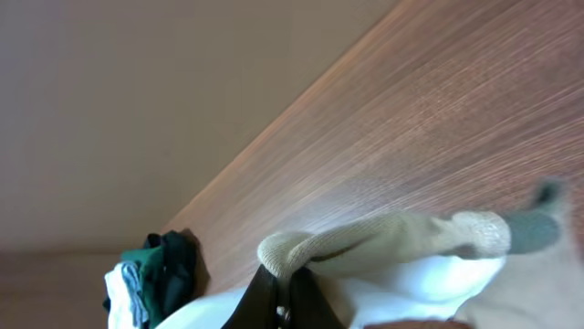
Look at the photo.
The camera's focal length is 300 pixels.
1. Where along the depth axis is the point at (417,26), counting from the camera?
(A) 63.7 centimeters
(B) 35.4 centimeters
B
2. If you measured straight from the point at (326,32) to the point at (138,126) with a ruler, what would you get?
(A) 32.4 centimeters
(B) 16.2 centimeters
A
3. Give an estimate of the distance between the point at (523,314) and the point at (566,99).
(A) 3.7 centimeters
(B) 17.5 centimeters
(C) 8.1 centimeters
B
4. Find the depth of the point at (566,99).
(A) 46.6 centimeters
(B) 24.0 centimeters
B
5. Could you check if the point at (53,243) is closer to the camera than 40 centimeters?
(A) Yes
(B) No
B
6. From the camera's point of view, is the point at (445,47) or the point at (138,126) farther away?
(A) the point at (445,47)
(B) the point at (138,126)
B
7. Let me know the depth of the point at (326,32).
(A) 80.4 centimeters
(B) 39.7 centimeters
B
